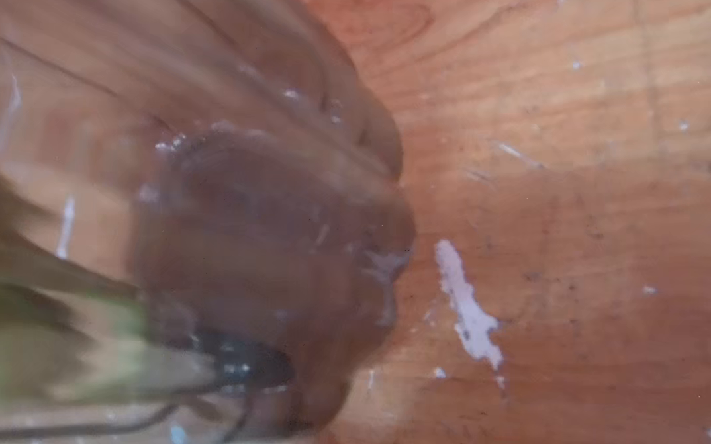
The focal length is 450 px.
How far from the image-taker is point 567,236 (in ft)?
0.370

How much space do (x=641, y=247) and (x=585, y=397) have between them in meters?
0.031

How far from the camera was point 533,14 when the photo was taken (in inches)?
4.83

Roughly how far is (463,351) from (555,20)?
7.5 cm

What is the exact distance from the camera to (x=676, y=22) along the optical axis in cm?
11.6

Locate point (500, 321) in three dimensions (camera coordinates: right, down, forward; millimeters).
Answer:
(30, 21, 112)

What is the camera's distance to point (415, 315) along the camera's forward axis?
0.116 m

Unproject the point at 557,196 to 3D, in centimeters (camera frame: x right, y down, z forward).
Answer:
(4.2, -0.5, 11.5)

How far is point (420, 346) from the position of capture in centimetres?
11.4

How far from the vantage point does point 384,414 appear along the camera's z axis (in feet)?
0.369

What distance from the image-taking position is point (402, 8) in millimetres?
130

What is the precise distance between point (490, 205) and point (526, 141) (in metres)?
0.016

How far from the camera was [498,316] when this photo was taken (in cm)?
11.2

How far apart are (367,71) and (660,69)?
6.1 cm

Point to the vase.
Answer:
[91,163]
